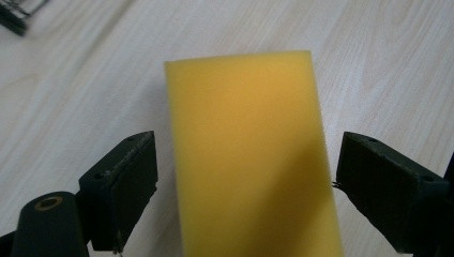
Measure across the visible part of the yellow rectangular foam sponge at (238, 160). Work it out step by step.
True span ≈ 6.3 cm
Opposite edges: (176, 166), (326, 152)
Span in pixels = sqrt((326 - 176)^2 + (166 - 152)^2) = 151 px
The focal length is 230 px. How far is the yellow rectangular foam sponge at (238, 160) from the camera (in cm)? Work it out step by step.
Distance from the camera = focal length * true span / span in pixels = 230 * 6.3 / 151 = 9.6 cm
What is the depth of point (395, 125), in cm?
14.8
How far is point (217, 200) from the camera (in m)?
0.098
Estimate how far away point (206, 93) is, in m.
0.104
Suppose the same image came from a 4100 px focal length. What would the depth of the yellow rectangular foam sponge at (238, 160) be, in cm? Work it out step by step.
Distance from the camera = focal length * true span / span in pixels = 4100 * 6.3 / 151 = 171.1 cm
